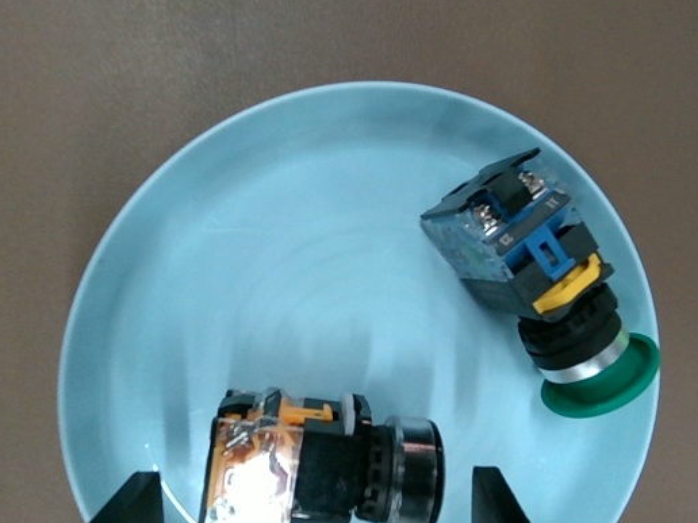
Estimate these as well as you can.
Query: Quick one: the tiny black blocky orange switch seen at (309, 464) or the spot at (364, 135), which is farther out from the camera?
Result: The spot at (364, 135).
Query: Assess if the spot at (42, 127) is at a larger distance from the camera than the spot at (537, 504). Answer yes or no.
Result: No.
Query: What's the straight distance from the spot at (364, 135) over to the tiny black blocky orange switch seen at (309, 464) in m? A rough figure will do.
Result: 0.10 meters.
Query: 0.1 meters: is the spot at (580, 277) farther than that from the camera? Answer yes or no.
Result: Yes.
